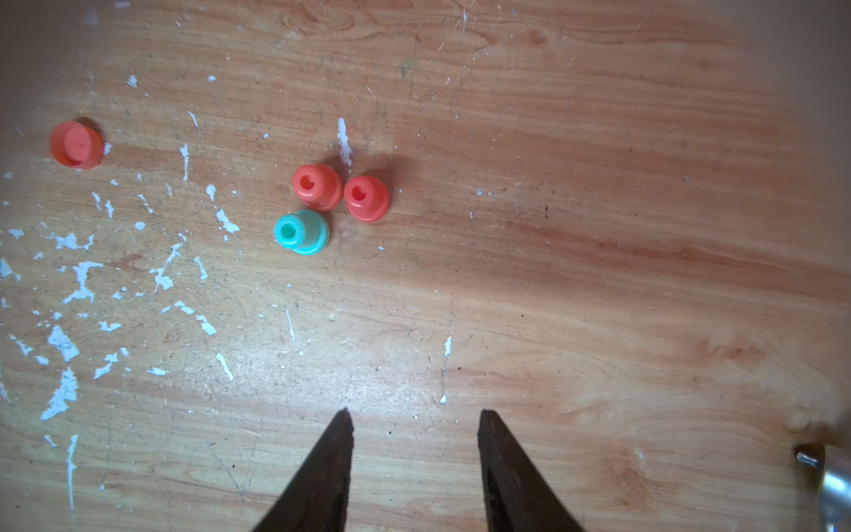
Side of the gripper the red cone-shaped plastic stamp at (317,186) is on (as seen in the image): left
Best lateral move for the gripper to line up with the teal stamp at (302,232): left.
